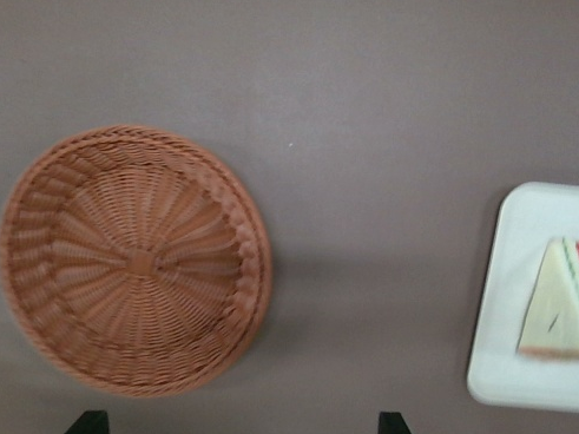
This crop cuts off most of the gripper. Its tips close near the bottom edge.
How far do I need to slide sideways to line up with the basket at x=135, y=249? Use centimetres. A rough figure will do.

left by 15 cm

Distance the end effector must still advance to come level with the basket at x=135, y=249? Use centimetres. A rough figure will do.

around 37 cm

